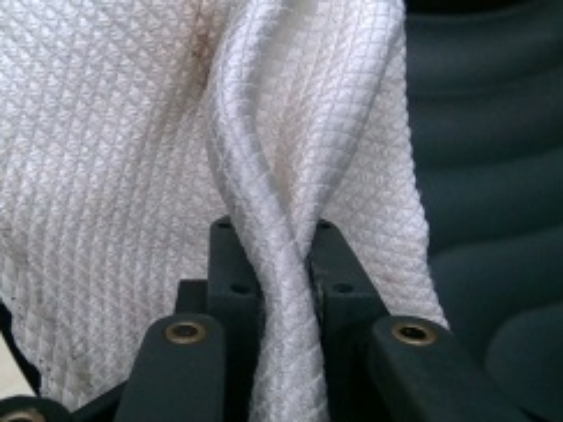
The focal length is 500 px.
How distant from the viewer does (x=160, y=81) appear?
0.452 ft

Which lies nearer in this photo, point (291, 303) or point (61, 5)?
point (291, 303)

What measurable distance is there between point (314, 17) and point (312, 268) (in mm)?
71

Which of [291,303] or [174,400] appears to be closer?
[174,400]

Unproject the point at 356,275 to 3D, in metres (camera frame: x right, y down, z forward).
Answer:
(0.013, 0.011, 0.089)

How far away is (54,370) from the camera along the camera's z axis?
0.122 meters

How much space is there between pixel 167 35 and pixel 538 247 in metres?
0.280

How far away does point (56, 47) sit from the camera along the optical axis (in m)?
0.124

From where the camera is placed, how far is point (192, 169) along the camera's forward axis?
14.3 cm

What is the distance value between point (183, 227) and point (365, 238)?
52mm

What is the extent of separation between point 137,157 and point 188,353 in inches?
3.16

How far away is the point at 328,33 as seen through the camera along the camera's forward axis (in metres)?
0.130

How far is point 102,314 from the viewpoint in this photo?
0.130 m

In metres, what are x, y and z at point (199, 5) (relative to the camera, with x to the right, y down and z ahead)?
(-0.023, -0.057, 0.138)

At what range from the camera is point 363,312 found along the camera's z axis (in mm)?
83

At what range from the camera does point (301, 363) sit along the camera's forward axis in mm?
80

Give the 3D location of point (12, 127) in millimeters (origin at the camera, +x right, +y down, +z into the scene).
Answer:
(-66, -21, 117)

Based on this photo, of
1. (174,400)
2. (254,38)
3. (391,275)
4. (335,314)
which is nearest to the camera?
(174,400)

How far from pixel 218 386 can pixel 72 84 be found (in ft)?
0.318

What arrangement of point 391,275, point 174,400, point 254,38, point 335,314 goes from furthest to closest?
point 391,275 > point 254,38 > point 335,314 > point 174,400

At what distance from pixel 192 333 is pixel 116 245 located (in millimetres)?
66

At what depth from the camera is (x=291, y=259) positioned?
3.59 inches
